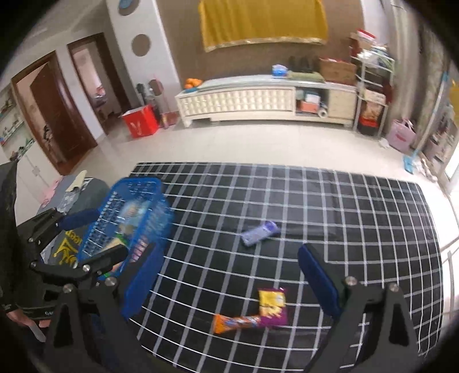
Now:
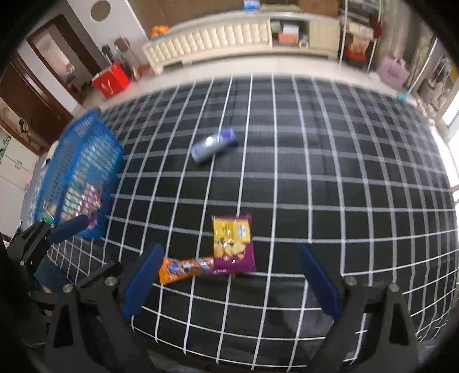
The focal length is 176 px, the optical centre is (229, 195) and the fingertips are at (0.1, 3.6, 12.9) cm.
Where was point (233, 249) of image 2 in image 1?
[273, 311]
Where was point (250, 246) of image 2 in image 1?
[285, 309]
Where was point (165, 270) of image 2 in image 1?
[221, 324]
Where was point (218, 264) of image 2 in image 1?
[263, 320]
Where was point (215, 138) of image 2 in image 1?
[261, 228]
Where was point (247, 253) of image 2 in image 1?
[282, 313]
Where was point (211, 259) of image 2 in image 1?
[258, 317]
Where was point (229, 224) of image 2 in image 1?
[271, 294]
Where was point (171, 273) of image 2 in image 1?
[227, 326]
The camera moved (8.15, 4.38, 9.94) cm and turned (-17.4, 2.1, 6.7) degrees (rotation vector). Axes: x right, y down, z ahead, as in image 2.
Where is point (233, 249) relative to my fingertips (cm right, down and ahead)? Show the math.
Match in image 1: (273, 311)
Lens distortion: too large to triangulate
Estimated depth ~ 20.4 cm
Right of the camera ~ 0.4 cm
Down from the camera ~ 6.5 cm
From the fingertips = (right, down, depth) - fingertips = (0.4, 6.5, 20.4) - (0.1, 3.6, 12.9) = (0.3, 2.9, 7.5) cm
Between the fingers? no
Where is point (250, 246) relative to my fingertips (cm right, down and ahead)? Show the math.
Match in image 1: (285, 309)
Lens distortion: too large to triangulate
Estimated depth ~ 20.4 cm
Right of the camera ~ 2.5 cm
Down from the camera ~ 6.2 cm
From the fingertips = (right, down, depth) - fingertips = (2.5, 6.2, 20.4) - (0.1, 3.6, 12.9) = (2.4, 2.6, 7.5) cm
Between the fingers? no
